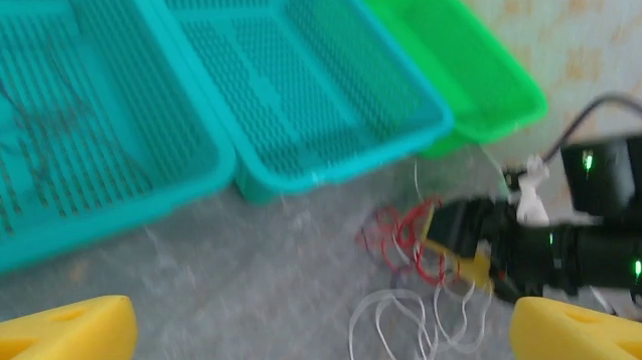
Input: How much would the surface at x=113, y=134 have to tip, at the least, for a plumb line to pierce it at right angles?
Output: Around 3°
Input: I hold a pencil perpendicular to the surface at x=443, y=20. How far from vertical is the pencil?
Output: Around 82°
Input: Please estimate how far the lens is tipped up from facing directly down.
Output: Around 41°
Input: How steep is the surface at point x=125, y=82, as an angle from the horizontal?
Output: Around 78°
